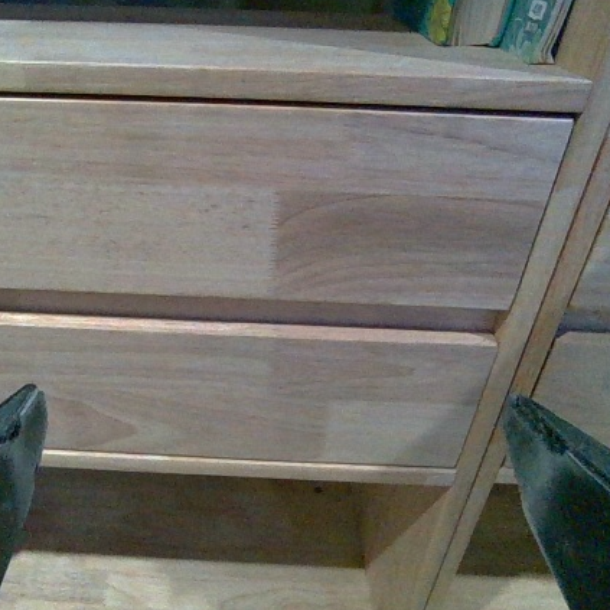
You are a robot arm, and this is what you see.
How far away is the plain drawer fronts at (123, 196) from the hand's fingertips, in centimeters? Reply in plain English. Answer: It measures 28.1 centimeters.
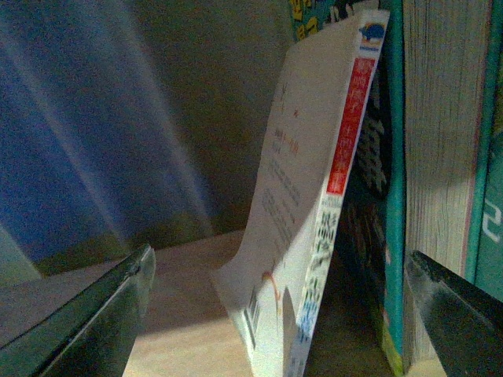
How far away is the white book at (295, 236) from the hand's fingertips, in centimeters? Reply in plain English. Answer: It measures 4.8 centimeters.
